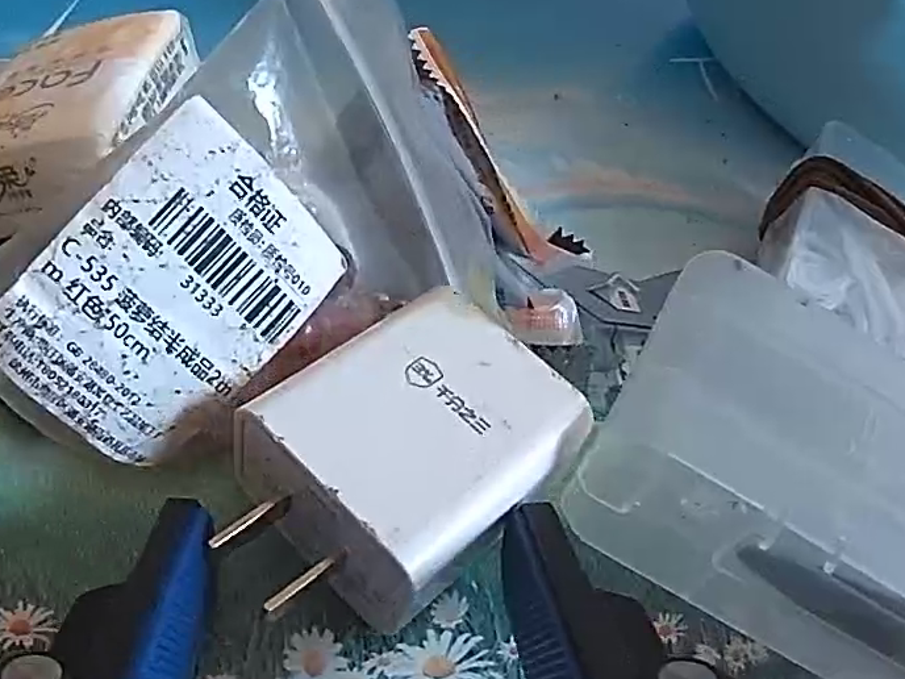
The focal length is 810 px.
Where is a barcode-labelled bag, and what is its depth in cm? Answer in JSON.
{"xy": [166, 276], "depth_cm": 11.4}
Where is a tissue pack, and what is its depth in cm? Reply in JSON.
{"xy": [61, 119], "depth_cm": 14.2}
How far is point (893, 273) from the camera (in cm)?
15.6
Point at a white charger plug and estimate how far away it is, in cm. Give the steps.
Position in the image: (416, 434)
Edge pixels: (293, 541), (512, 339)
Size in the image = √((512 − 293)² + (541 − 339)²) = 298 px
Actual size ≈ 4.7 cm
Depth = focal length × actual size ÷ size in the image = 810 × 4.7 ÷ 298 = 12.8 cm
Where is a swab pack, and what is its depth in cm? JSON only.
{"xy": [876, 250], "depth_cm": 15.9}
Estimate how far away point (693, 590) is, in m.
0.122
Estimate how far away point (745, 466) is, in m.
0.113
